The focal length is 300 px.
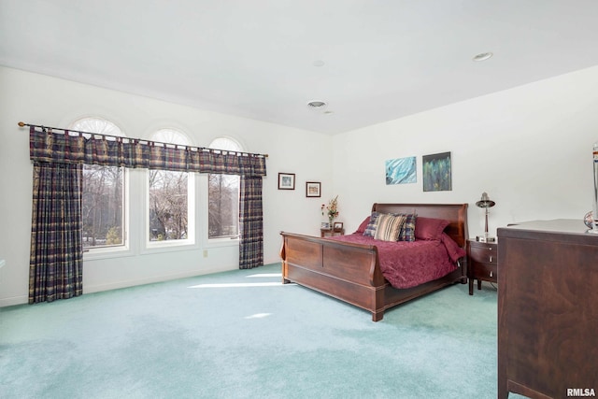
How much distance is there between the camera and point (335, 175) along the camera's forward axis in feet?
21.2

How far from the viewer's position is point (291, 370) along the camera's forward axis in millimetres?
2094

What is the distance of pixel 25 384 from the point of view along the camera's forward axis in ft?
6.35

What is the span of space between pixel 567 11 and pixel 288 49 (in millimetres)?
2298

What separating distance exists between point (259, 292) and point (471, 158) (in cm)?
353

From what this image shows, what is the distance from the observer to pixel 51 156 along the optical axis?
3.48 m

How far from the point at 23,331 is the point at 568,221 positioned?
4608 millimetres

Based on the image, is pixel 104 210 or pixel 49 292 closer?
pixel 49 292

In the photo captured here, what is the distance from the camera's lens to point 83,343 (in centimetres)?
249

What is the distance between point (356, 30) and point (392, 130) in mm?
2972

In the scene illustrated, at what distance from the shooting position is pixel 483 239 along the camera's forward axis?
149 inches

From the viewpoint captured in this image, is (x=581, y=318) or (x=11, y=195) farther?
(x=11, y=195)

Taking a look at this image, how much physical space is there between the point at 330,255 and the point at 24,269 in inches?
140

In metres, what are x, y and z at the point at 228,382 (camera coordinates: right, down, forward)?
(-0.47, 1.22, 1.96)

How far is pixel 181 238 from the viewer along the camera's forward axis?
4.74 meters

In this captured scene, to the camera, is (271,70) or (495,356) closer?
(495,356)

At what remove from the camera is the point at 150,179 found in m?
4.37

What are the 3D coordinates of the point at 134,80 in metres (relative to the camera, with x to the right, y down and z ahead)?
(-2.05, -1.47, 3.66)

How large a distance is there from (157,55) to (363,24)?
2.08 meters

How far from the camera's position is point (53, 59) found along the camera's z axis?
3143 mm

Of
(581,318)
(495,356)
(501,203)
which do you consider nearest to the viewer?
(581,318)

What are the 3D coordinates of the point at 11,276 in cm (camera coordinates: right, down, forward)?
(-327, 87, 336)

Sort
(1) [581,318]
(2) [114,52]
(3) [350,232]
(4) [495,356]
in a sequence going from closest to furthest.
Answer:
(1) [581,318]
(4) [495,356]
(2) [114,52]
(3) [350,232]
